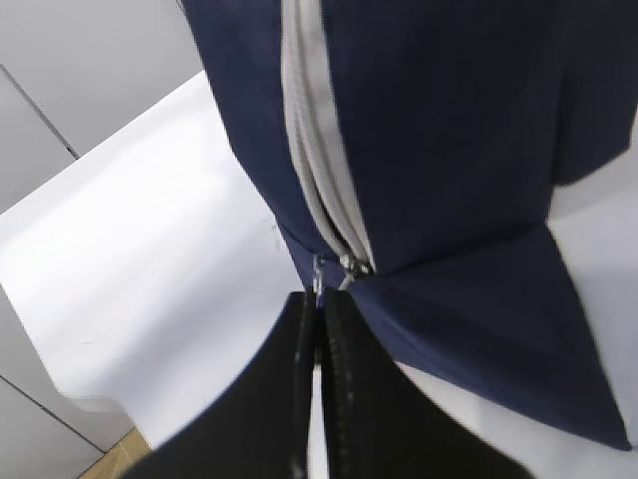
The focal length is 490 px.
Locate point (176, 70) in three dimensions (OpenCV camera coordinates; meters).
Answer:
(-0.340, -0.356, 1.161)

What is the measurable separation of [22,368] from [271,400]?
1.211m

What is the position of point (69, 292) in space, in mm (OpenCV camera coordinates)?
(-208, 59, 408)

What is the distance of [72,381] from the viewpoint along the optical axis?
0.322 meters

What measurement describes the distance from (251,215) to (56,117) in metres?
0.808

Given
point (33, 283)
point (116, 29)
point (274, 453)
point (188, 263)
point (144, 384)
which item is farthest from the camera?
point (116, 29)

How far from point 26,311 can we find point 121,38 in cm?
81.4

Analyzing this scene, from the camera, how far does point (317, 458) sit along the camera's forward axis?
8.41 inches

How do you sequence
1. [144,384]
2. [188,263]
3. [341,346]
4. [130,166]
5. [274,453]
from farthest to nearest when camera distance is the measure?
[130,166] → [188,263] → [144,384] → [341,346] → [274,453]

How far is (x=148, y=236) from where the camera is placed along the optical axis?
1.394 feet

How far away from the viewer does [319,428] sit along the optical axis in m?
0.224

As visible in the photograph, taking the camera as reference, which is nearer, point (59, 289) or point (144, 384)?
point (144, 384)

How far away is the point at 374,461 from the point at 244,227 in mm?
322

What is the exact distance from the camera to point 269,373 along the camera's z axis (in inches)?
3.21

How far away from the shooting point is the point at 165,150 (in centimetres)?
56.2

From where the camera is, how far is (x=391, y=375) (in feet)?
0.266

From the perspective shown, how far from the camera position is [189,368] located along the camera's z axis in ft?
0.935

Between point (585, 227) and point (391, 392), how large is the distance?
0.688 ft

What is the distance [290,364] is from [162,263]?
0.319 metres

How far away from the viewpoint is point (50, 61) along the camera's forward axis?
0.969 meters

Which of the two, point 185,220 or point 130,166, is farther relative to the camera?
point 130,166

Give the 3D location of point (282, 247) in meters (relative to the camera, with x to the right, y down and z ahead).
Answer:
(-0.026, 0.018, 0.333)

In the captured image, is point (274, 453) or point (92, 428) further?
point (92, 428)
